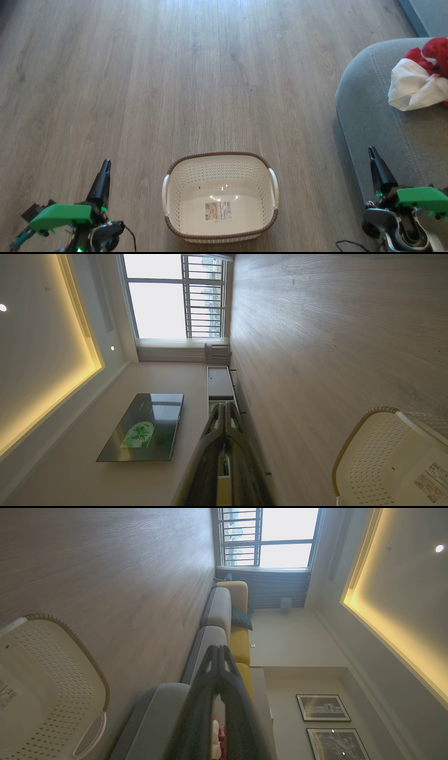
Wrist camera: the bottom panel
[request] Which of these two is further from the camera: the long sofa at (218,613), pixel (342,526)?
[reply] It's pixel (342,526).
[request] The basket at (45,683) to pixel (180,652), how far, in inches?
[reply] Estimated: 40.9 in.
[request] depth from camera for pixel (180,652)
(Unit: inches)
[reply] Roughly 56.6 in from the viewpoint.
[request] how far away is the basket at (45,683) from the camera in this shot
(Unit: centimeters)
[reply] The camera is 40.4 cm from the basket at (45,683).
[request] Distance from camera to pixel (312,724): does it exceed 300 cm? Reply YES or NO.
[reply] NO.
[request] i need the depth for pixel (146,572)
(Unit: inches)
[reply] Roughly 36.8 in from the viewpoint.
